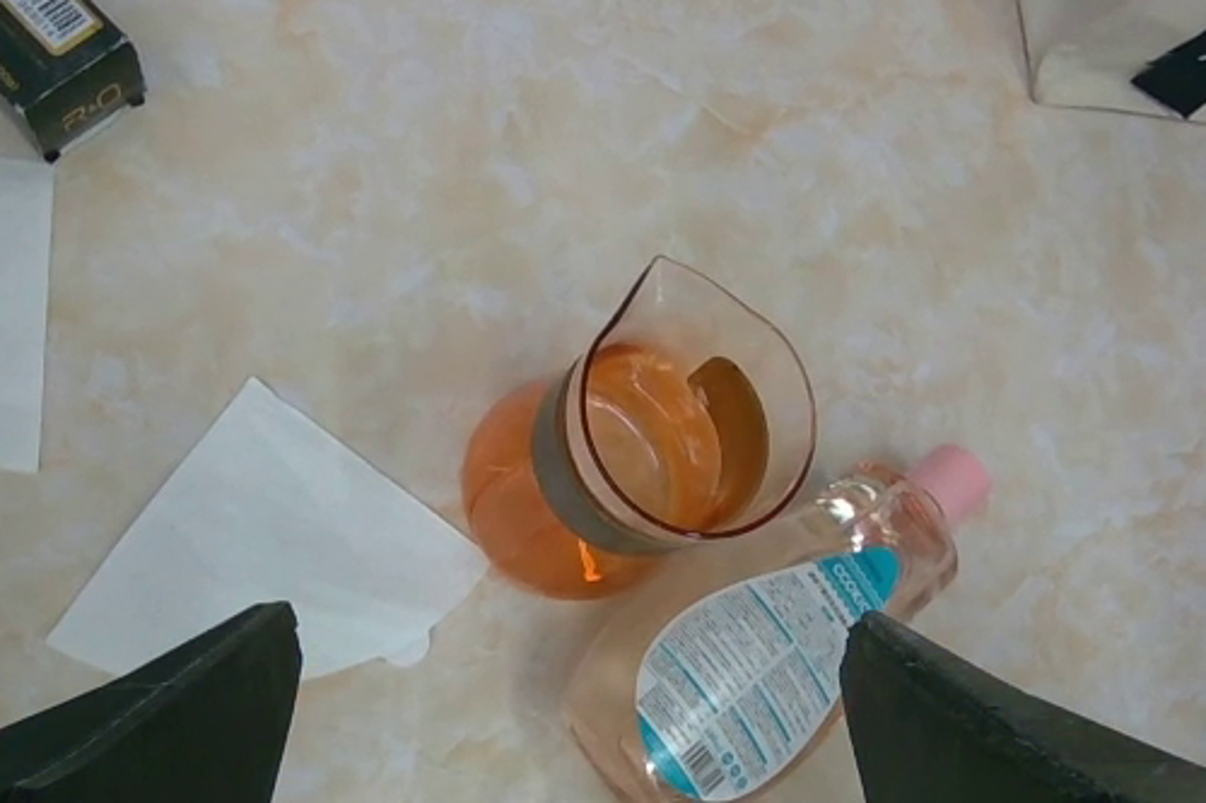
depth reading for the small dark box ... 12.2 inches.
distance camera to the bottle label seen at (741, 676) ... 13.3 inches.
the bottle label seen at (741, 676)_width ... 2.5 inches.
